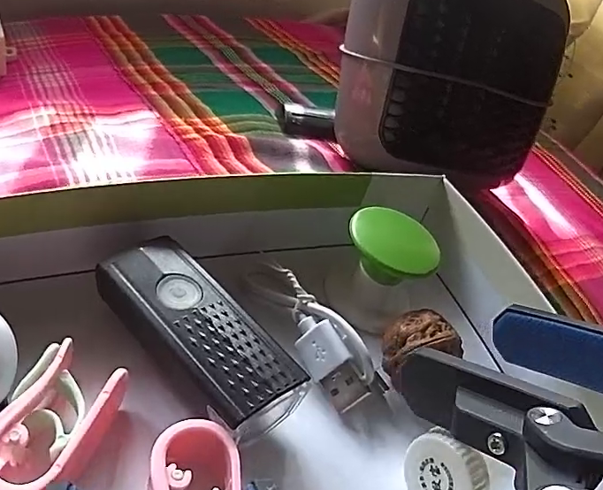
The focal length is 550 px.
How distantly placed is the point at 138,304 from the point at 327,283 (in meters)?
0.078

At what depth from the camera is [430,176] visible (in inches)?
8.41

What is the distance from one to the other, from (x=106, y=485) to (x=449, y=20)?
22.6 cm

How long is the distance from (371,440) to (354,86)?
0.163 m

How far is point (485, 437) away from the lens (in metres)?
0.112

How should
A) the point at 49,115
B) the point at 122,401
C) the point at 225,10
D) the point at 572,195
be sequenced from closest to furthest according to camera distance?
the point at 122,401
the point at 49,115
the point at 572,195
the point at 225,10

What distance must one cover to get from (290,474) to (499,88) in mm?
204

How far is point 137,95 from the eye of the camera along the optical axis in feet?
0.954

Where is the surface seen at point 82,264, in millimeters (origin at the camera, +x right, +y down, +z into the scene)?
(-70, 5, 165)

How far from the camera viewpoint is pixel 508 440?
106 millimetres

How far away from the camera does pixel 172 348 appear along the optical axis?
13.3 centimetres

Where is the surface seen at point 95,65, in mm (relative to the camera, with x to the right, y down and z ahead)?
(-121, -118, 316)

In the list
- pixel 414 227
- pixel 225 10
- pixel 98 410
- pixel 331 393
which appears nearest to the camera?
pixel 98 410

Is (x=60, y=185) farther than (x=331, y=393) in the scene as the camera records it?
Yes

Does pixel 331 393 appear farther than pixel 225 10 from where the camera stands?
No

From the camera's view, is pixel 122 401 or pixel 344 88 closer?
pixel 122 401

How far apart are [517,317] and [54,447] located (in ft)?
0.452

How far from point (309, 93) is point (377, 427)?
0.806 ft

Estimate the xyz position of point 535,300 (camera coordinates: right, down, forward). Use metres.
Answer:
(0.083, 0.015, 0.179)

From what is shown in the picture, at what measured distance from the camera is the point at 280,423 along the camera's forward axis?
14.9 centimetres

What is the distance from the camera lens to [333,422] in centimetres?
15.5

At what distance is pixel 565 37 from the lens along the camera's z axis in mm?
242

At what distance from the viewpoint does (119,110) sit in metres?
0.271
